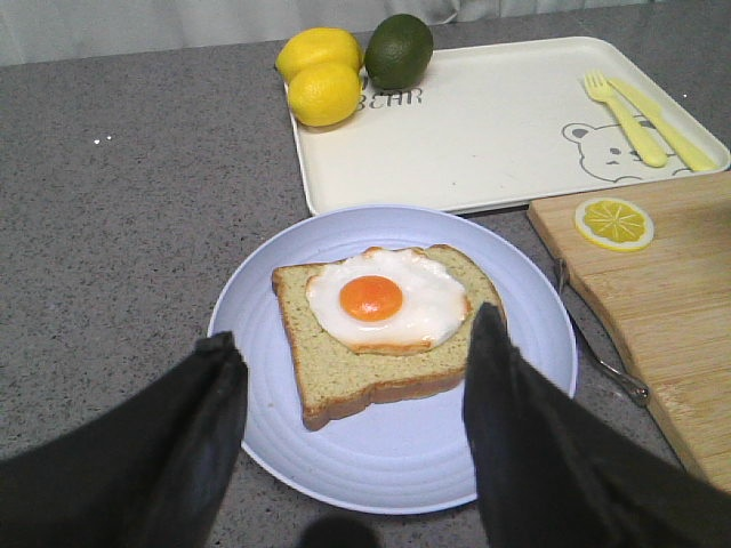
So how far away from us is the spot at pixel (138, 319) in this picture? In cm, please. Number only.
39.3
From where this photo was taken, how far away is the spot at pixel (355, 86)? In cm, please. Number only.
53.7
Camera distance of the spot at pixel (679, 24)? In cm, please. Number only.
71.5
Using depth, how far is the spot at pixel (355, 86) from the spot at pixel (645, 430)? In cm, please. Number only.
37.6
camera distance: the spot at pixel (645, 430) less than the spot at pixel (541, 43)?
yep
Is the spot at pixel (234, 450) less than 30 centimeters away from where the picture was taken?
yep
how far away is the spot at pixel (679, 24) from the spot at pixel (541, 43)
In cm, please. Number only.
20.6
I'd like to know the distance between the spot at pixel (234, 450) and the spot at pixel (138, 319). In cm, please. Number only.
31.6
